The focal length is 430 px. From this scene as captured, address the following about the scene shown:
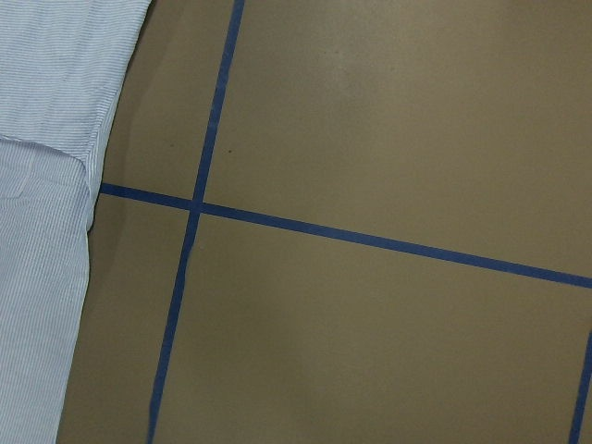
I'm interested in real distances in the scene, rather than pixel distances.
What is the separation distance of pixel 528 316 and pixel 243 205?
293 millimetres

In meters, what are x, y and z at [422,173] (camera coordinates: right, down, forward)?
(0.120, -0.045, 0.409)

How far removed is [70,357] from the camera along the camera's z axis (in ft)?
1.293

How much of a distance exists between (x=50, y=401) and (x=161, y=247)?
6.82 inches

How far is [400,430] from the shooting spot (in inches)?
15.97

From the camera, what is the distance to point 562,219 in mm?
414

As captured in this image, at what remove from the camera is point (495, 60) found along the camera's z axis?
0.413 metres

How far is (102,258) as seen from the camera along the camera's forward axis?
397mm

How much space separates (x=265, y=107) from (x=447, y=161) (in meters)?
0.181

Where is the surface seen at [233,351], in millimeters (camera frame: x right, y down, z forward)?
(-60, 123, 401)

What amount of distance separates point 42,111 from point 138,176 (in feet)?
0.337

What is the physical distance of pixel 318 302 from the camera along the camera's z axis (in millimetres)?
404

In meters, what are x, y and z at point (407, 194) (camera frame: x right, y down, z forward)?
(0.105, -0.025, 0.408)

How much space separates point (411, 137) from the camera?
0.409 metres

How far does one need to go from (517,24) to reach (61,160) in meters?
0.452

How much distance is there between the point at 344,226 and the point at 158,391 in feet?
0.763

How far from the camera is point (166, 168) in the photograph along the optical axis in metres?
0.401

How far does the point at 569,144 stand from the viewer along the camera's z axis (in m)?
0.415
